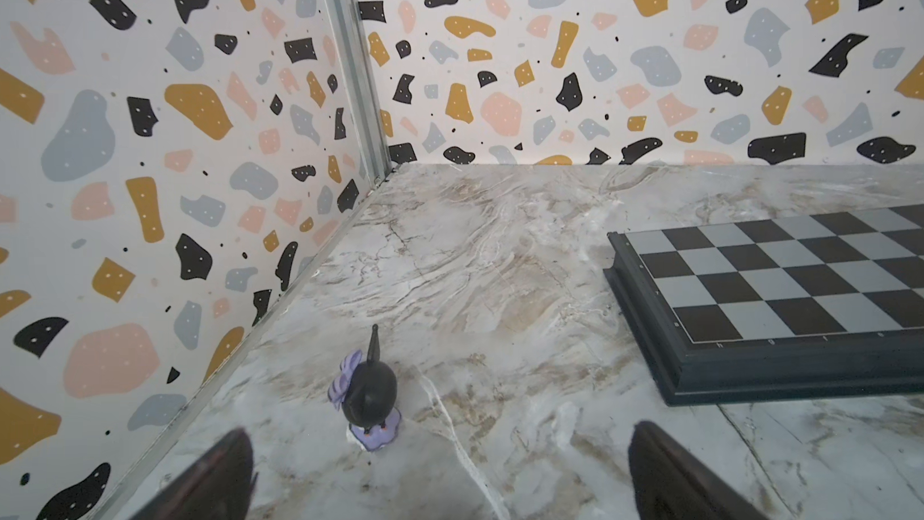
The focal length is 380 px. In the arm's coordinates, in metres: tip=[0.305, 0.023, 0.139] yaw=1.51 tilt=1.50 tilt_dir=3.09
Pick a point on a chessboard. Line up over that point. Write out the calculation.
Chessboard: at (810, 282)
Where the gripper would land: below the picture
Error right in the picture ≈ 0.230 m
Error up in the picture ≈ 0.133 m
Picture right, in the arm's axes = (cos(yaw), sin(yaw)) = (cos(1.51), sin(1.51)) = (0.061, 0.998)
Picture up, in the arm's axes = (-sin(yaw), cos(yaw)) = (-0.998, 0.061)
Move = error right × picture right + error up × picture up = 0.230 × (0.061, 0.998) + 0.133 × (-0.998, 0.061) = (-0.119, 0.238) m
Goal = tip + move = (0.305, 0.023) + (-0.119, 0.238) = (0.186, 0.261) m
Length of the move = √((-0.119)² + 0.238²) = 0.266 m
Lined up to begin with (within 0.02 m)? 0.266 ≥ 0.02, so no
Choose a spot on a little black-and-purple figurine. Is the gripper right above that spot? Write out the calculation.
Little black-and-purple figurine: at (367, 394)
Where the gripper would land: below the picture
Error right in the picture ≈ -0.049 m
Error up in the picture ≈ 0.085 m
Picture right, in the arm's axes = (cos(yaw), sin(yaw)) = (cos(1.51), sin(1.51)) = (0.061, 0.998)
Picture up, in the arm's axes = (-sin(yaw), cos(yaw)) = (-0.998, 0.061)
Move = error right × picture right + error up × picture up = -0.049 × (0.061, 0.998) + 0.085 × (-0.998, 0.061) = (-0.088, -0.044) m
Goal = tip + move = (0.305, 0.023) + (-0.088, -0.044) = (0.217, -0.021) m
Length of the move = √((-0.088)² + (-0.044)²) = 0.098 m
Lined up (within 0.02 m)? 0.098 ≥ 0.02, so no
